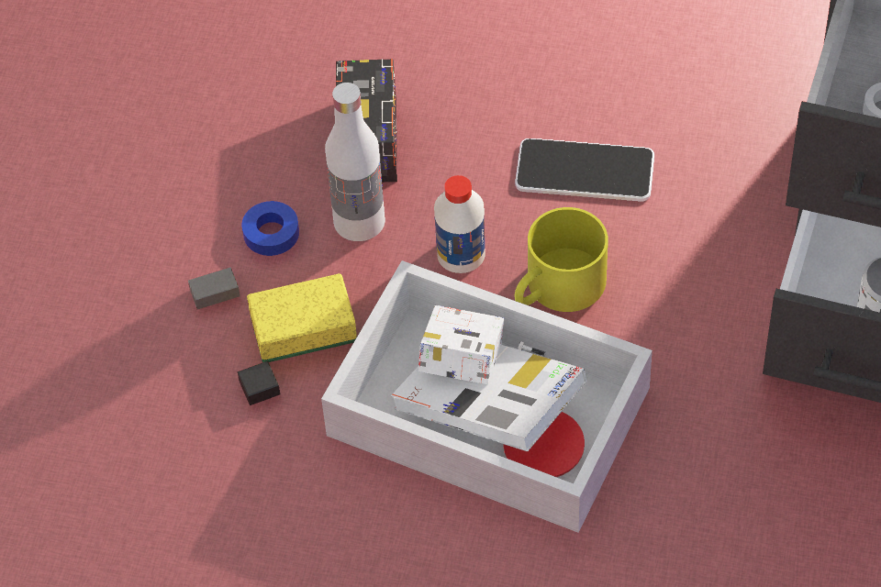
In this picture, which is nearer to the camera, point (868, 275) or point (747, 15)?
point (868, 275)

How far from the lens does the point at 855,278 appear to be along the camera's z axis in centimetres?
268.0

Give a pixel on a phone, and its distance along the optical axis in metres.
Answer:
(585, 170), 2.783 metres

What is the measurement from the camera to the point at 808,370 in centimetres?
257.7

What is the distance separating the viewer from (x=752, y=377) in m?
2.62

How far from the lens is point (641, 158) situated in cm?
279.1

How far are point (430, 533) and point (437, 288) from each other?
0.925ft

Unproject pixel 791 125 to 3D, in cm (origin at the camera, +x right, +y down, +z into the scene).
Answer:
(41.9, -20.1, 282.3)

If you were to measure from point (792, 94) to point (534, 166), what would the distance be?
0.33 m

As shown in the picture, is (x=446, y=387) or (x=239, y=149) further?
(x=239, y=149)

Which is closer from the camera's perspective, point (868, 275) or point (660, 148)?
point (868, 275)

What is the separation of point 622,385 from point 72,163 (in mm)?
746

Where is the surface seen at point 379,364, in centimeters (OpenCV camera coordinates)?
(-6.8, 7.9, 264.0)

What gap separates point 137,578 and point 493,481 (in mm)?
390

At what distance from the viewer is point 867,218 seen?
2.32 metres

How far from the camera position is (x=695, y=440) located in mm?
2573

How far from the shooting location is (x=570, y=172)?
2782 millimetres

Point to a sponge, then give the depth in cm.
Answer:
(302, 318), 263.5 cm

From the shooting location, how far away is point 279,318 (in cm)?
263.6
